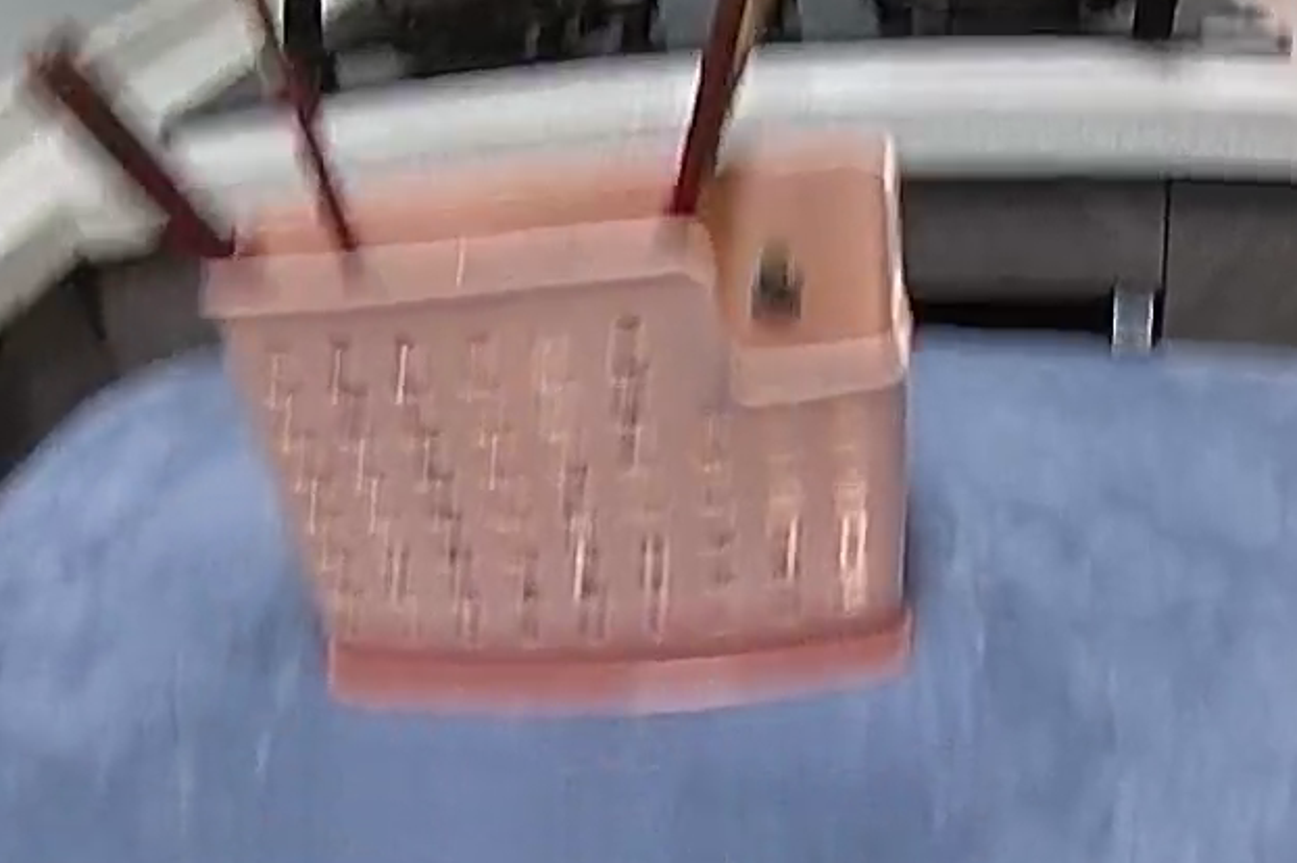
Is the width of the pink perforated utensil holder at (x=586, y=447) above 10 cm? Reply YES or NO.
YES
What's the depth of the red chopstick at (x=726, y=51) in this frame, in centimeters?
31.8 cm
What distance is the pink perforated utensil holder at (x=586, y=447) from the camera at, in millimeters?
340 mm
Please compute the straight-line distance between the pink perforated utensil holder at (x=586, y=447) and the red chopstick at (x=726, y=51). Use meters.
0.114 m
